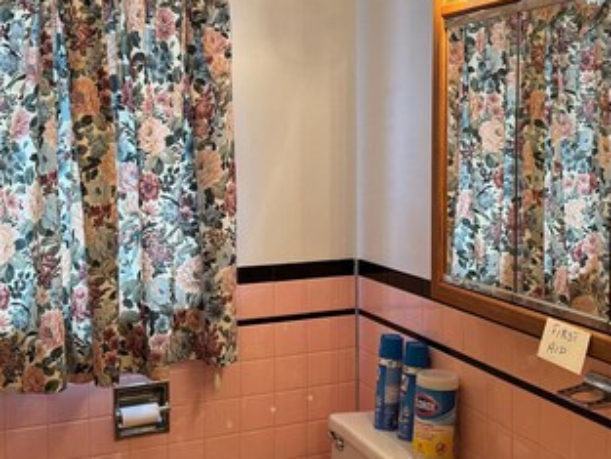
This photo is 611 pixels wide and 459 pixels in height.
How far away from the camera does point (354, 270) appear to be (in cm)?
263

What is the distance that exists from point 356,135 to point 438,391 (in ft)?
2.95

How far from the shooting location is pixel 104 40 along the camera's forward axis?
7.28 ft

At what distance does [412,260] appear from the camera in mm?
2291

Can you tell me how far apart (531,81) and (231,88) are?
97 centimetres

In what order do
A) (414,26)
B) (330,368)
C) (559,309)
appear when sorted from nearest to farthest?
(559,309) < (414,26) < (330,368)

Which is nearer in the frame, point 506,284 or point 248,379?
point 506,284

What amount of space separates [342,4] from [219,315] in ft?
3.29

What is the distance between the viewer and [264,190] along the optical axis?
2.52 m

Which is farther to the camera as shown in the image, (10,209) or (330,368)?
(330,368)

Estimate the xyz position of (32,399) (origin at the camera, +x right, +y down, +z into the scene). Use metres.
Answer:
(-0.72, 0.45, 2.33)

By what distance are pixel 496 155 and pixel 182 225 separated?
0.96 metres

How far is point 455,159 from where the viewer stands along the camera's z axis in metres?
1.95

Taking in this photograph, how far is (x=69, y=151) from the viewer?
2.25 meters

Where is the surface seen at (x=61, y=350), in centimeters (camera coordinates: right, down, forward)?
(-62, 31, 224)

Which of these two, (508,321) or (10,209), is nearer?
(508,321)

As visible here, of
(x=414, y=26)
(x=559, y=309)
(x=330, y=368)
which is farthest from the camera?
(x=330, y=368)

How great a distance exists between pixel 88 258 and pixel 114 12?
65 cm

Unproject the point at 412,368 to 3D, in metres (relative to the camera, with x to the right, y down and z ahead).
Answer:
(0.28, 0.36, 2.18)

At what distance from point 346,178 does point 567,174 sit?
1.07 meters

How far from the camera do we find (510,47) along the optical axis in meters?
1.76

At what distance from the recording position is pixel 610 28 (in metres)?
1.48

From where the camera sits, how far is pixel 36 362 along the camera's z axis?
7.30ft
